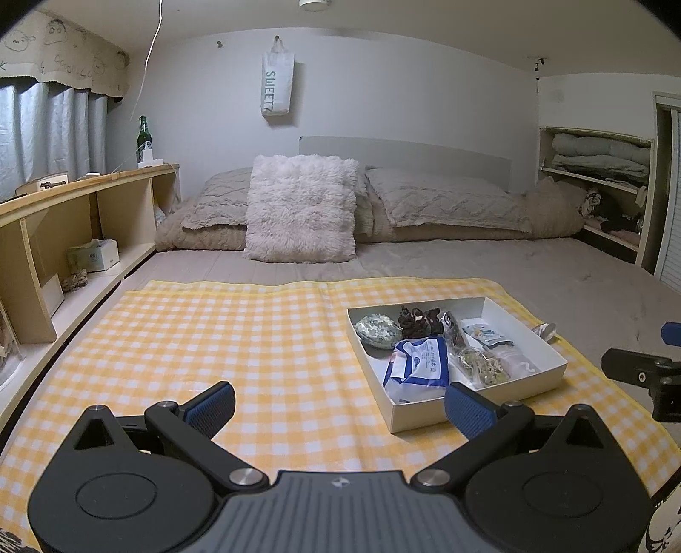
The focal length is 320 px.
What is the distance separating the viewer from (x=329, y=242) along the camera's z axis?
3.113ft

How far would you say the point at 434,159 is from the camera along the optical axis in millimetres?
1414

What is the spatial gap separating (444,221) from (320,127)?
694 mm

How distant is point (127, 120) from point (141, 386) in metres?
1.36

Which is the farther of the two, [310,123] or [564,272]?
[310,123]

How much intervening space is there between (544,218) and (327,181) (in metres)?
1.07

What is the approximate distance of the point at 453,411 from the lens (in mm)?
128

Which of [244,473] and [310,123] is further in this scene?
[310,123]

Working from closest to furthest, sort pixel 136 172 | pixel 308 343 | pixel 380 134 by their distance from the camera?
1. pixel 308 343
2. pixel 136 172
3. pixel 380 134

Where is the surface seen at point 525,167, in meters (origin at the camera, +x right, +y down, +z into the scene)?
(1.093, -0.844, 1.503)

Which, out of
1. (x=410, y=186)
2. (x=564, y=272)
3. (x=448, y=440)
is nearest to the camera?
(x=448, y=440)

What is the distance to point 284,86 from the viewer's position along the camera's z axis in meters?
1.06

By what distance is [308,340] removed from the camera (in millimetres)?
588

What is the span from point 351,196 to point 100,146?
1100mm

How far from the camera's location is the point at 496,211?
1.21 metres

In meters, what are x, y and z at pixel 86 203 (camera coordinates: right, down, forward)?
(-0.912, -0.384, 0.825)

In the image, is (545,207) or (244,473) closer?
(244,473)

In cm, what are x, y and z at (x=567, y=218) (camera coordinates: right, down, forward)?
(115.9, -47.0, 126.8)

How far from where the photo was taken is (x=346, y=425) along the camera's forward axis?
389mm

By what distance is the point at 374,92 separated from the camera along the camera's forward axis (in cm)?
121.8

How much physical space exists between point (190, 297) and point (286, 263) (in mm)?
349

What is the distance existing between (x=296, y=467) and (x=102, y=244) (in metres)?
0.87

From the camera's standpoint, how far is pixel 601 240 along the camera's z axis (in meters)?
1.18
